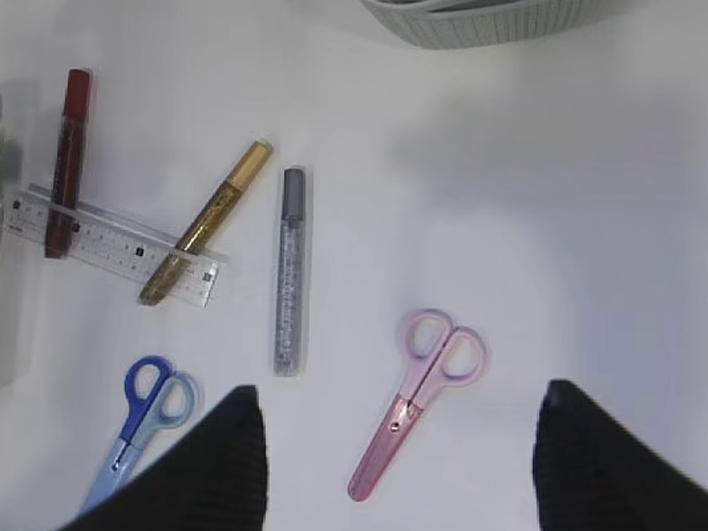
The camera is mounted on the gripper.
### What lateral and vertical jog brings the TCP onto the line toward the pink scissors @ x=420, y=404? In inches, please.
Right 0.7 inches; down 6.4 inches.

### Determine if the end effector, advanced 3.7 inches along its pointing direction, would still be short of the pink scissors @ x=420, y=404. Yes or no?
Yes.

